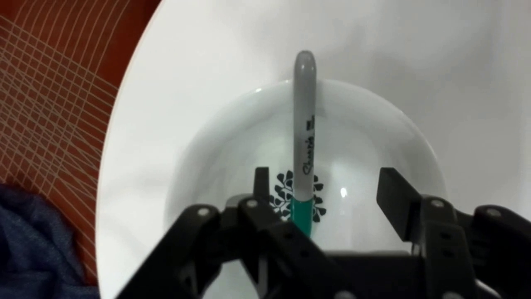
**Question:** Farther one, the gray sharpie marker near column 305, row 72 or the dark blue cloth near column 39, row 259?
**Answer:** The dark blue cloth is deeper.

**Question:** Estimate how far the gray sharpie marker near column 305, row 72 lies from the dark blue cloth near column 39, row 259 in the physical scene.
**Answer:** I get 20.0 inches.

